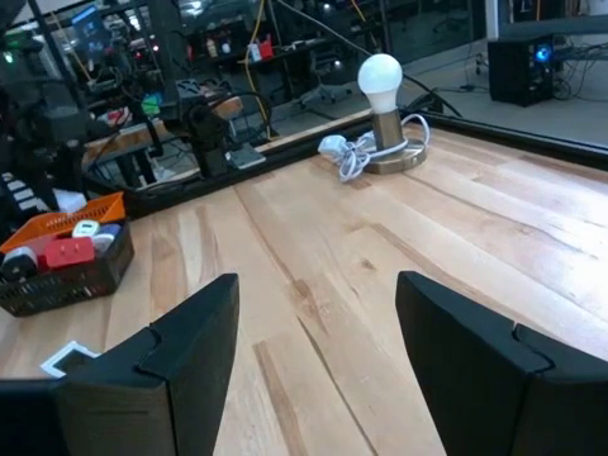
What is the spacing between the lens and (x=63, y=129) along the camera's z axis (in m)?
0.498

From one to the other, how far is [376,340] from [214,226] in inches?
13.04

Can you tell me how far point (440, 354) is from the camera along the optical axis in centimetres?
8.4

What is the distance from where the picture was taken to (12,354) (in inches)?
16.17

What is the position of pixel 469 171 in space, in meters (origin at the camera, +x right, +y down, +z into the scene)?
(0.208, -0.071, 0.527)

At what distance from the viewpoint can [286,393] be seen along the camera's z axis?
0.285 m

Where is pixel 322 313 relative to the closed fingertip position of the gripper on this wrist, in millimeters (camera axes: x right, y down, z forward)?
(9, 54, 241)

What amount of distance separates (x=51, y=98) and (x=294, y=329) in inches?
16.95

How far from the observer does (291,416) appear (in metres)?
0.268

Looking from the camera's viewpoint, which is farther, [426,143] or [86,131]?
[426,143]

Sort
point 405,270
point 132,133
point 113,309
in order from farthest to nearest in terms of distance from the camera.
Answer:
point 132,133
point 113,309
point 405,270

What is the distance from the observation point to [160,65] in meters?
0.624

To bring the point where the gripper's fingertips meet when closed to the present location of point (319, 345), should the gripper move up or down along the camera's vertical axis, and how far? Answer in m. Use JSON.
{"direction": "down", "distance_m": 0.072}

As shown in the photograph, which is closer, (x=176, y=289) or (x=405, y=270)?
(x=405, y=270)

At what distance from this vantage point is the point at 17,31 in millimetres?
490

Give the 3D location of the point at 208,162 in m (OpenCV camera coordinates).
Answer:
(-0.161, -0.110, 0.691)

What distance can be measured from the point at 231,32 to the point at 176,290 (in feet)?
12.395

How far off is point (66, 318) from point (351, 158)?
41.9cm

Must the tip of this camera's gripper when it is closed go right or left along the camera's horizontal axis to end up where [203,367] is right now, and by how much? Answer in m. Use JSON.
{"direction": "left", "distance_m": 0.025}

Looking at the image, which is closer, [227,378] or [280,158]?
[227,378]

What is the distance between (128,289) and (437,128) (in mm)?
544

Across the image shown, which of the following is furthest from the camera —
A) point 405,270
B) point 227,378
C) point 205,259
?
point 205,259

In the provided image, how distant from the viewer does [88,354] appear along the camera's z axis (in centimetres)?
36.1

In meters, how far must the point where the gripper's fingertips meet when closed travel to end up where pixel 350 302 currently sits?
0.253

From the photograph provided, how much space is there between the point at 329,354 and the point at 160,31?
1.770 feet

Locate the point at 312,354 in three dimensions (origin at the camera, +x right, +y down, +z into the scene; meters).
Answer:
(0.006, 0.095, 0.313)

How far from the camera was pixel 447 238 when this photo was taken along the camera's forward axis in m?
0.406
